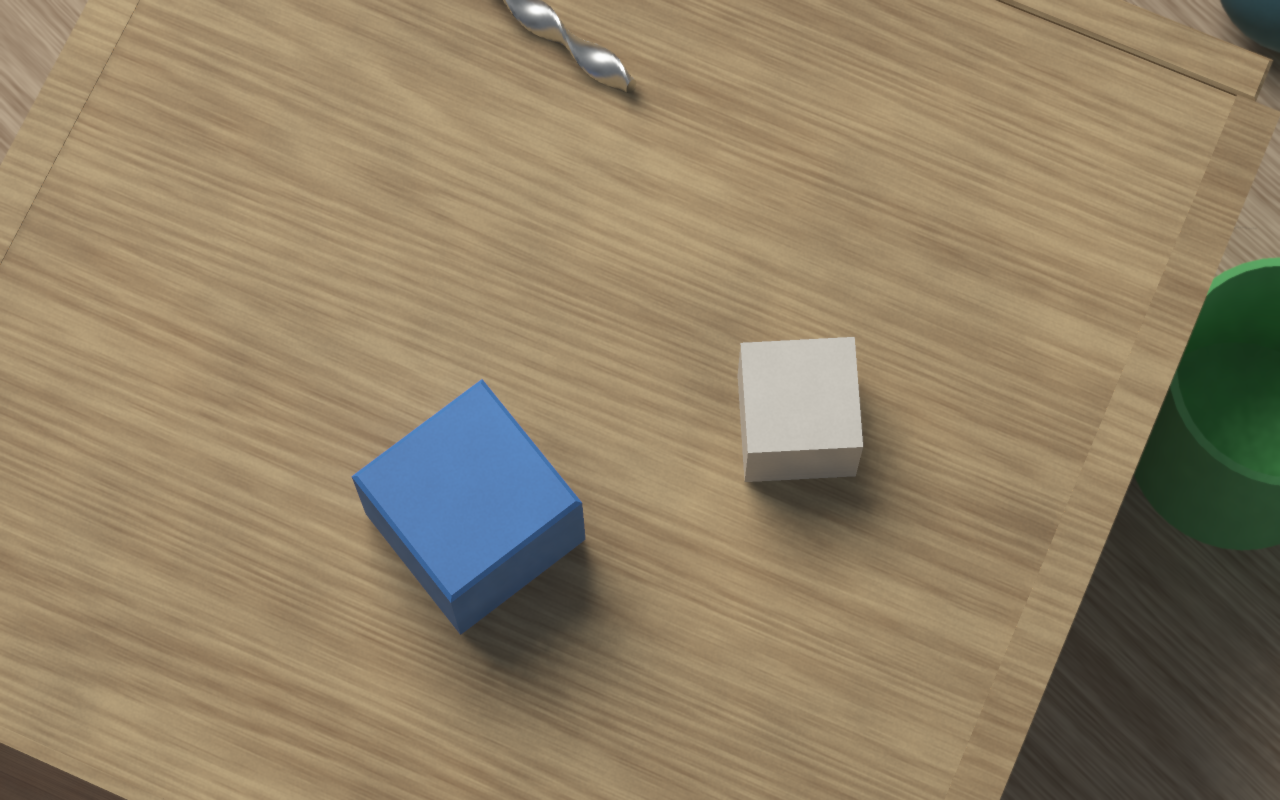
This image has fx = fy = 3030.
(1) Point (233, 231) closer than 60 cm to the lens?
a: Yes
b: No
Solution: b
(2) What distance separates the block at (471, 506) from the cube at (799, 409)?
a: 9 cm
b: 16 cm
Solution: a
(3) What's the depth to the block at (471, 506)?
a: 78 cm
b: 164 cm
Solution: a
(4) Say the depth of the cube at (799, 409).
a: 80 cm
b: 41 cm
c: 21 cm
Solution: a
(5) Check which of point (362, 653) and point (1228, 323) is farther from the camera.
a: point (1228, 323)
b: point (362, 653)
Solution: a
